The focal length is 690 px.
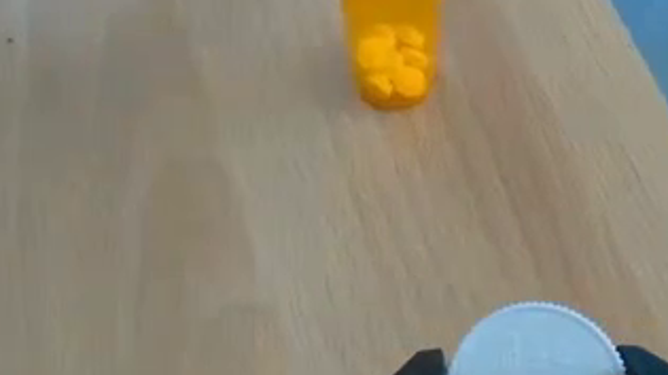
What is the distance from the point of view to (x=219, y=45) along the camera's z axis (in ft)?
0.640

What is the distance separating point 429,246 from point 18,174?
0.331 ft

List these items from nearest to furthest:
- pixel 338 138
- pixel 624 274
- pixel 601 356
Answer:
pixel 601 356 < pixel 624 274 < pixel 338 138

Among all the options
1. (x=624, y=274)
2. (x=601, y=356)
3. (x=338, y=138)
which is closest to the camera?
(x=601, y=356)

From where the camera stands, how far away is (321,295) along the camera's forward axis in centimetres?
16.3

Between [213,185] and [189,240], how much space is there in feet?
0.049

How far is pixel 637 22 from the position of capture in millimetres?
1370

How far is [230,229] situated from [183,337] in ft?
0.091

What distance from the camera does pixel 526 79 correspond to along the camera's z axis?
18.4 cm

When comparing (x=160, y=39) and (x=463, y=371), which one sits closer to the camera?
(x=463, y=371)

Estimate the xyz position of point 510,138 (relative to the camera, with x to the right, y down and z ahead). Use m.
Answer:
(0.046, -0.013, 0.176)

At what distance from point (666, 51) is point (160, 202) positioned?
4.568 ft

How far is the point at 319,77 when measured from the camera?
0.619ft

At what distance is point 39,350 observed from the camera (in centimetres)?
16.4

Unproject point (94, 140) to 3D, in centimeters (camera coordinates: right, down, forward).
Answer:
(-5.7, -1.1, 18.6)

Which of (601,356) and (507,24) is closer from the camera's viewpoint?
(601,356)

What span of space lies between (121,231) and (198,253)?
1.9 cm

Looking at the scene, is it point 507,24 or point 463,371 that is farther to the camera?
point 507,24

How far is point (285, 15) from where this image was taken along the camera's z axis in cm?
19.8

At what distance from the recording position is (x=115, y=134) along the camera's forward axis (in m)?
0.186

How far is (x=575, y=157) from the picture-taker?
0.173 m

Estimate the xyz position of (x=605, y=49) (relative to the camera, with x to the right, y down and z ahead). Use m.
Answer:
(0.076, -0.039, 0.186)

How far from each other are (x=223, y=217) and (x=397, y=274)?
44 millimetres
